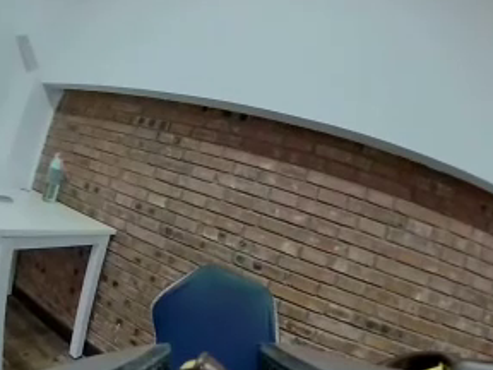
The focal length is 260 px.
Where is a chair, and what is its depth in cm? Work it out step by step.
Position in the image: (214, 309)
Endpoints: (153, 307), (278, 337)
Apparent size = √((278 − 153)² + (337 − 307)²) = 129 px
True size ≈ 43.3 cm
Distance = focal length × true size / apparent size = 260 × 43.3 / 129 = 87.3 cm
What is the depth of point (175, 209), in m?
1.135
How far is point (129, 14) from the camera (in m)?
1.148
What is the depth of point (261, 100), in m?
0.905
